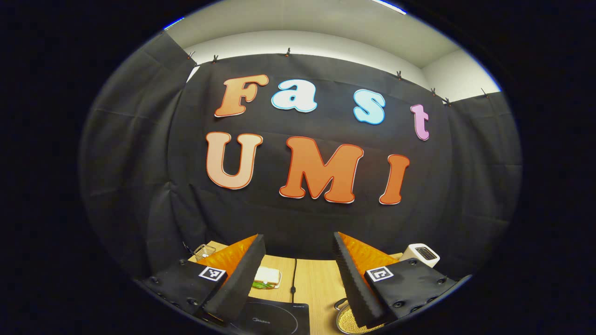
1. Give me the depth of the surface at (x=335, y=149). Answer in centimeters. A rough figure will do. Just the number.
65
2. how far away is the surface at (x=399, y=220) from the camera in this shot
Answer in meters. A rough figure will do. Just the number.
0.65
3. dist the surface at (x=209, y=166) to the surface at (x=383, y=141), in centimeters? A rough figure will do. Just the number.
89
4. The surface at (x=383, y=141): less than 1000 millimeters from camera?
yes
